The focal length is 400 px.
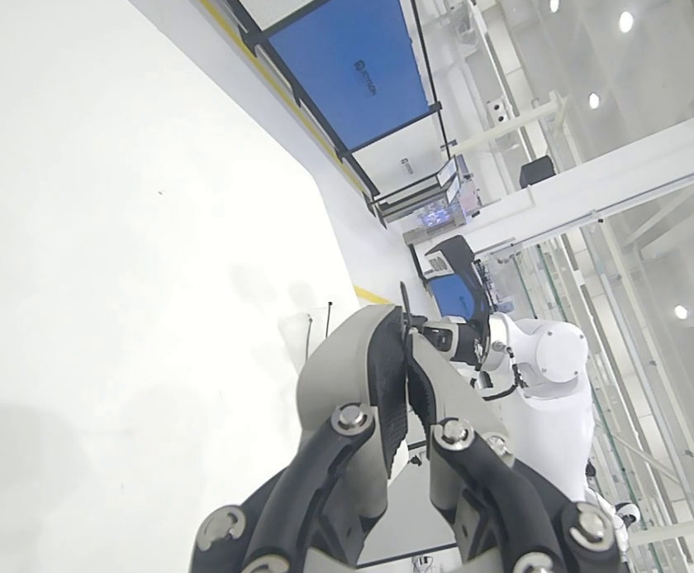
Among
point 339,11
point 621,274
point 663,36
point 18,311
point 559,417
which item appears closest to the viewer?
point 18,311

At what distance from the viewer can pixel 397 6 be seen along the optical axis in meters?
2.210

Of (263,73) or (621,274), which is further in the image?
(621,274)

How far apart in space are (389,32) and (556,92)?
2.993m

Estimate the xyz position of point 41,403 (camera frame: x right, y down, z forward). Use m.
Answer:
(-0.153, 0.060, 0.206)

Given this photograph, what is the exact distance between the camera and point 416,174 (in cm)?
350.0

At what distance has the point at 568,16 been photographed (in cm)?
390.7

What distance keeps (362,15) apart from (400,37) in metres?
0.265

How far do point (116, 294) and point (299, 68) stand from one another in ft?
8.326

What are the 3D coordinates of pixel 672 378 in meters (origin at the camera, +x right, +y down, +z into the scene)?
(3.608, 0.985, 3.597)

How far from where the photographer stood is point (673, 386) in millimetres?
3580

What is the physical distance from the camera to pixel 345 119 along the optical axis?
2844 mm

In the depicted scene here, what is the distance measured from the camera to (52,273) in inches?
9.58

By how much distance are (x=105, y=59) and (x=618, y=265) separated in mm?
4796

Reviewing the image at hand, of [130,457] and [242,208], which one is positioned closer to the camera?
[130,457]

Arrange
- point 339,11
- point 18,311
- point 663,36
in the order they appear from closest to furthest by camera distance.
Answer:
point 18,311 → point 339,11 → point 663,36

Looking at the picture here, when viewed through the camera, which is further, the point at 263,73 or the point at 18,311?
the point at 263,73

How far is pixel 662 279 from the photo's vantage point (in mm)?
3571

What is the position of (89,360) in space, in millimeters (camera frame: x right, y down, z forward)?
(-149, 44, 239)

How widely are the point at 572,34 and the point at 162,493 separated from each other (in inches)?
204.88

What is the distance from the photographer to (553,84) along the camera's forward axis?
14.417 ft

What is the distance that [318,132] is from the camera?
9.633 ft

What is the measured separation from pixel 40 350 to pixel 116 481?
8.1cm
